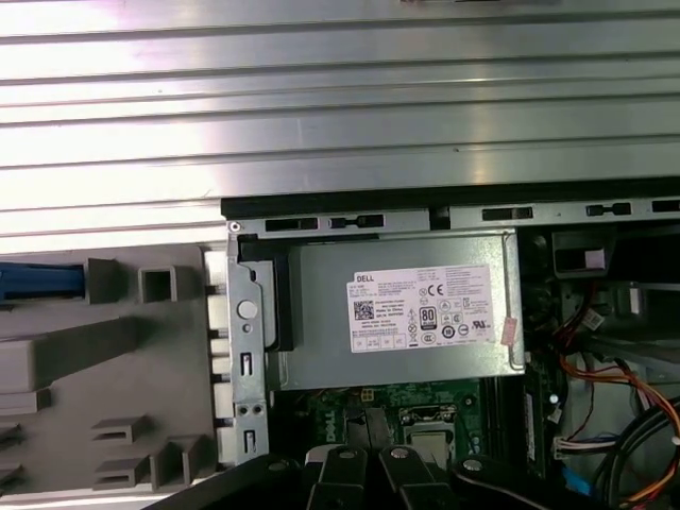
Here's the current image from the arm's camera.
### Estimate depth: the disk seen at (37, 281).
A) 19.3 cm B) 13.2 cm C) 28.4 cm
C

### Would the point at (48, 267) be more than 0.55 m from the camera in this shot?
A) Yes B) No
B

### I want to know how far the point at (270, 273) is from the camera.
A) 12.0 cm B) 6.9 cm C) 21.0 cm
C

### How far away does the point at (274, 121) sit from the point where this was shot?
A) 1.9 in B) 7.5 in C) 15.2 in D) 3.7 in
C

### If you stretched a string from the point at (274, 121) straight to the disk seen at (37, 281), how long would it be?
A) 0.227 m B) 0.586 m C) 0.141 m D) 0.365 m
A

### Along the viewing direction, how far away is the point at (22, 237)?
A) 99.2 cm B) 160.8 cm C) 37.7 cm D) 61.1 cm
C

